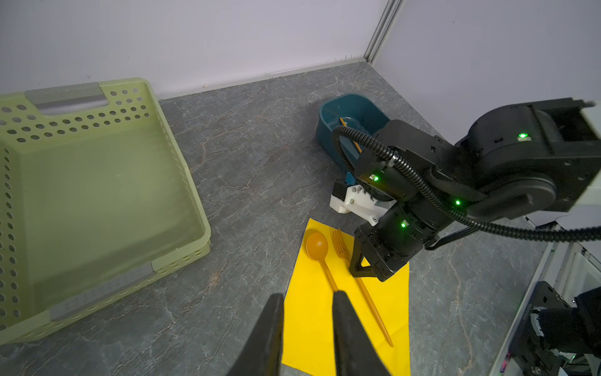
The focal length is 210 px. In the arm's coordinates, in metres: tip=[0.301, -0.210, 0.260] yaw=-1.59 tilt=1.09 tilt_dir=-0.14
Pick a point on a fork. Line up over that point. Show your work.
Fork: at (343, 253)
Where the gripper would land: (261, 332)
Error right in the picture ≈ 0.129 m
Error up in the picture ≈ 0.107 m
Picture right, in the arm's axes = (cos(yaw), sin(yaw)) = (cos(-1.59), sin(-1.59)) = (-0.019, -1.000)
Picture up, in the arm's axes = (-sin(yaw), cos(yaw)) = (1.000, -0.019)
Move = error right · picture right + error up · picture up = 0.129 · (-0.019, -1.000) + 0.107 · (1.000, -0.019) = (0.105, -0.131) m
Target = tip + move = (0.301, -0.210) + (0.105, -0.131) = (0.406, -0.341) m
Length of the move = √(0.105² + (-0.131)²) = 0.168 m
Lined up before the move (within 0.02 m)? 0.168 ≥ 0.02, so no
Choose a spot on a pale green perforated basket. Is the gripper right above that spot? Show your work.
Pale green perforated basket: at (105, 223)
Where the gripper would land: (261, 332)
Error right in the picture ≈ -0.236 m
Error up in the picture ≈ 0.120 m
Picture right, in the arm's axes = (cos(yaw), sin(yaw)) = (cos(-1.59), sin(-1.59)) = (-0.019, -1.000)
Picture up, in the arm's axes = (-sin(yaw), cos(yaw)) = (1.000, -0.019)
Move = error right · picture right + error up · picture up = -0.236 · (-0.019, -1.000) + 0.120 · (1.000, -0.019) = (0.124, 0.234) m
Target = tip + move = (0.301, -0.210) + (0.124, 0.234) = (0.425, 0.024) m
Length of the move = √(0.124² + 0.234²) = 0.265 m
Lined up (within 0.02 m)? 0.265 ≥ 0.02, so no
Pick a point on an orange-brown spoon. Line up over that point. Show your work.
Orange-brown spoon: at (315, 240)
Where the gripper would land: (261, 332)
Error right in the picture ≈ 0.075 m
Error up in the picture ≈ 0.118 m
Picture right, in the arm's axes = (cos(yaw), sin(yaw)) = (cos(-1.59), sin(-1.59)) = (-0.019, -1.000)
Picture up, in the arm's axes = (-sin(yaw), cos(yaw)) = (1.000, -0.019)
Move = error right · picture right + error up · picture up = 0.075 · (-0.019, -1.000) + 0.118 · (1.000, -0.019) = (0.117, -0.077) m
Target = tip + move = (0.301, -0.210) + (0.117, -0.077) = (0.418, -0.287) m
Length of the move = √(0.117² + (-0.077)²) = 0.140 m
Lined up before the move (within 0.02 m)? 0.140 ≥ 0.02, so no
